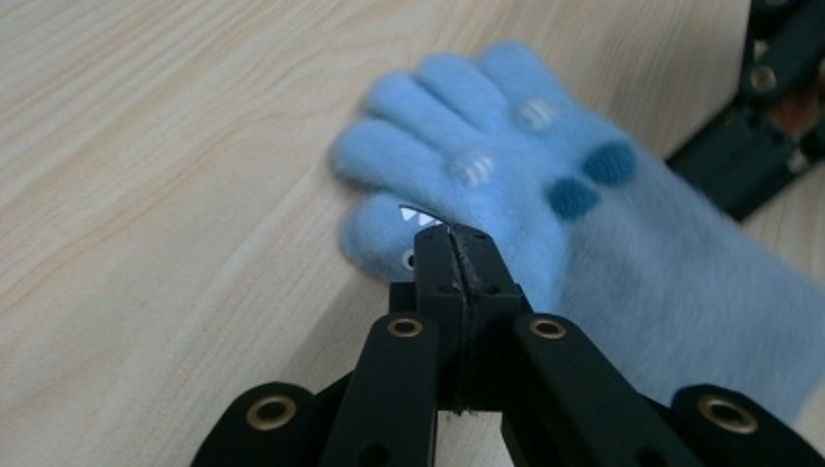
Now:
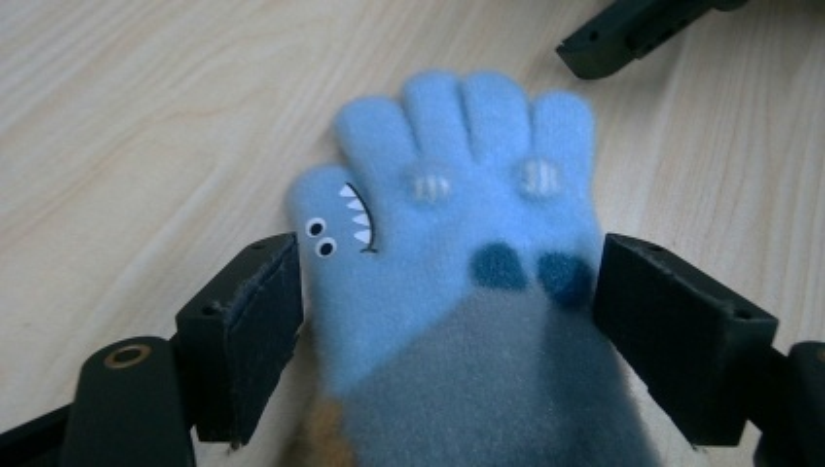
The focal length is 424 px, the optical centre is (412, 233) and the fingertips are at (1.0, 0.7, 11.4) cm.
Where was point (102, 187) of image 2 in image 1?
[205, 180]
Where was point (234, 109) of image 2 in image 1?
[325, 114]
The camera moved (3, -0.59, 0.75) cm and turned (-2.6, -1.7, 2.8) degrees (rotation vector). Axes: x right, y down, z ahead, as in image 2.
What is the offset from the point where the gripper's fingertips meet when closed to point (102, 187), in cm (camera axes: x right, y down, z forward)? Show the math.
In image 1: (205, 180)
Lens distortion: small
With the camera's turn undone = (205, 180) rotated by (2.6, 1.7, -2.8) degrees = (216, 171)
Disparity in x = 216 - 102 = 114 px
Pixels from centre = 216 - 412 = -196 px
Depth = (focal length * move right - pixels from centre * move ahead) / disparity = (424 * 3 - (-196) * 0.75) / 114 = (1272 - (-147)) / 114 = 1419 / 114 = 12.4 cm
Right of the camera ≈ -9.2 cm
Down from the camera ≈ -1.4 cm
Offset = (right, down, depth) - fingertips = (-9.2, -1.4, 12.4) - (1.0, 0.7, 11.4) = (-10.2, -2.1, 1.0) cm
Between the fingers? no
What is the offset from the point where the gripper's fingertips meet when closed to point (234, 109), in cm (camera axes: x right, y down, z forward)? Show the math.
In image 1: (325, 114)
Lens distortion: small
With the camera's turn undone = (325, 114) rotated by (2.6, 1.7, -2.8) degrees = (331, 98)
Disparity in x = 331 - 234 = 97 px
Pixels from centre = 331 - 412 = -81 px
Depth = (focal length * move right - pixels from centre * move ahead) / disparity = (424 * 3 - (-81) * 0.75) / 97 = (1272 - (-60.75)) / 97 = 1332.75 / 97 = 13.7 cm
Right of the camera = (x - centre x) * depth / focal length = (234 - 412) * 13.7 / 424 = -5.8 cm
Down from the camera = (y - centre y) * depth / focal length = (109 - 233) * 13.7 / 424 = -4.0 cm
Offset = (right, down, depth) - fingertips = (-5.8, -4.0, 13.7) - (1.0, 0.7, 11.4) = (-6.8, -4.7, 2.3) cm
Between the fingers? no
